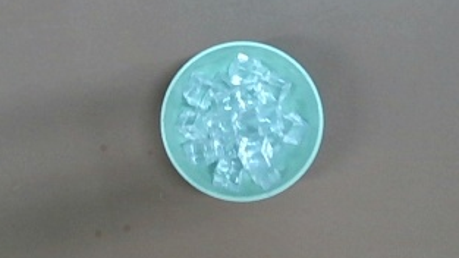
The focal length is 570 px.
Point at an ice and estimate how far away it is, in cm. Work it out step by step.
Pixel: (239, 125)
Opposite edges: (217, 74), (269, 190)
Span in the image = sqrt((269 - 217)^2 + (190 - 74)^2) = 127 px
Actual span ≈ 10.9 cm
Distance from the camera = focal length * actual span / span in the image = 570 * 10.9 / 127 = 48.9 cm
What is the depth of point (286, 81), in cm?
47.8
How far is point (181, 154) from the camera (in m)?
0.481
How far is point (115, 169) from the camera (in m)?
0.527
